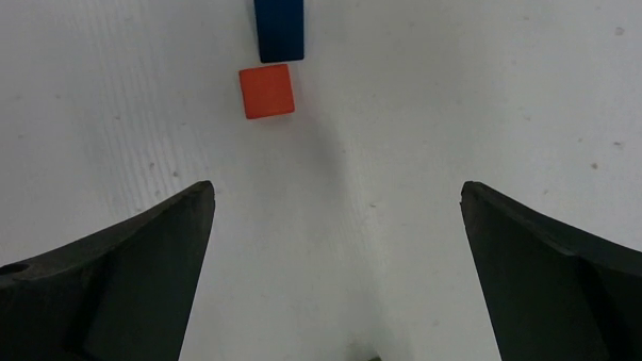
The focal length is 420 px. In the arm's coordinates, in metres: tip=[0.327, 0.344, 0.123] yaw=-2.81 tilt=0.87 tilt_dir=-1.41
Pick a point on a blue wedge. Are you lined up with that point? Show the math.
Blue wedge: at (278, 20)
Where the gripper would land, going straight down: (306, 154)
Gap right in the picture ≈ -0.018 m
Gap up in the picture ≈ 0.082 m
Picture right, in the arm's axes = (cos(yaw), sin(yaw)) = (cos(-2.81), sin(-2.81)) = (-0.946, -0.326)
Picture up, in the arm's axes = (-sin(yaw), cos(yaw)) = (0.326, -0.946)
Move = gap right × picture right + gap up × picture up = -0.018 × (-0.946, -0.326) + 0.082 × (0.326, -0.946) = (0.044, -0.072) m
Target = tip + move = (0.327, 0.344) + (0.044, -0.072) = (0.371, 0.272) m
Length of the move = √(0.044² + (-0.072)²) = 0.084 m
Lined up (within 0.02 m)? 0.084 ≥ 0.02, so no
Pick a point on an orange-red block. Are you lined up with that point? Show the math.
Orange-red block: at (264, 91)
Where the gripper would land, going straight down: (306, 154)
Gap right in the picture ≈ -0.026 m
Gap up in the picture ≈ 0.039 m
Picture right, in the arm's axes = (cos(yaw), sin(yaw)) = (cos(-2.81), sin(-2.81)) = (-0.946, -0.326)
Picture up, in the arm's axes = (-sin(yaw), cos(yaw)) = (0.326, -0.946)
Move = gap right × picture right + gap up × picture up = -0.026 × (-0.946, -0.326) + 0.039 × (0.326, -0.946) = (0.037, -0.028) m
Target = tip + move = (0.327, 0.344) + (0.037, -0.028) = (0.364, 0.316) m
Length of the move = √(0.037² + (-0.028)²) = 0.046 m
Lined up (within 0.02 m)? 0.046 ≥ 0.02, so no
